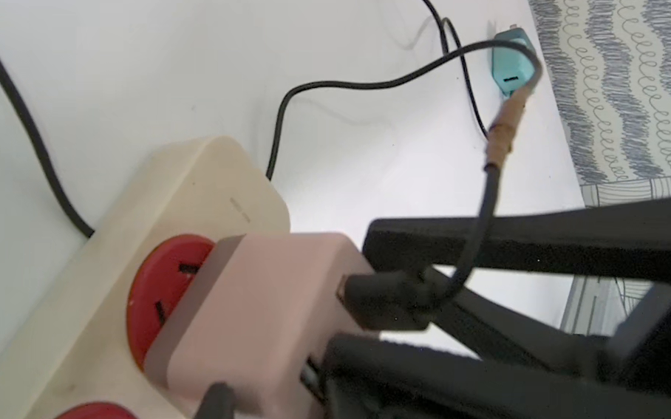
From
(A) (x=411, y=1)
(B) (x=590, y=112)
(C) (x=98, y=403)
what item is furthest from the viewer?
(B) (x=590, y=112)

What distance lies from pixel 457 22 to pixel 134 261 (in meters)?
0.33

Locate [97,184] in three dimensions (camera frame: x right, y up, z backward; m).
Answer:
(-0.072, 0.007, -0.142)

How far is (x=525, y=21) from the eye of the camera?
53.0cm

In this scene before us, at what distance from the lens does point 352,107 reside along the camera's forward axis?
0.841ft

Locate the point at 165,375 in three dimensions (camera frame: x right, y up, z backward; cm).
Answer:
(-4.1, -3.6, -12.0)

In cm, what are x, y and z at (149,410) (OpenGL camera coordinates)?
(-4.7, -4.6, -12.8)

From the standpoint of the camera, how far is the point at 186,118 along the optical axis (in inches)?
6.70

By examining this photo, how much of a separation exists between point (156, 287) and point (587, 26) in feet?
1.93

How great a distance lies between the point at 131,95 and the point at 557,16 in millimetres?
561

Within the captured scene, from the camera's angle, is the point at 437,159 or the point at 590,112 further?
the point at 590,112

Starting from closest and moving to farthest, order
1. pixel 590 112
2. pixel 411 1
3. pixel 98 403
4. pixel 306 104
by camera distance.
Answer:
pixel 98 403, pixel 306 104, pixel 411 1, pixel 590 112

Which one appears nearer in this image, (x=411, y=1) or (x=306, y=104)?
(x=306, y=104)

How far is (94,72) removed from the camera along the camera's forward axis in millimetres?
143

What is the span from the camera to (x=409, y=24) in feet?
1.04

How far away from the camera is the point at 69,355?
11.2 cm

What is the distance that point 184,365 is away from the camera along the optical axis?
0.12 metres

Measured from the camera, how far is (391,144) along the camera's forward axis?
0.28m

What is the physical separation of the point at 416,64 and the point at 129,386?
25.5 centimetres

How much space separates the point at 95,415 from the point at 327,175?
0.14m

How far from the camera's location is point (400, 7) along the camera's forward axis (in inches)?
12.21

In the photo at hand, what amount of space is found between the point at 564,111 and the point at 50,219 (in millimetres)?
614
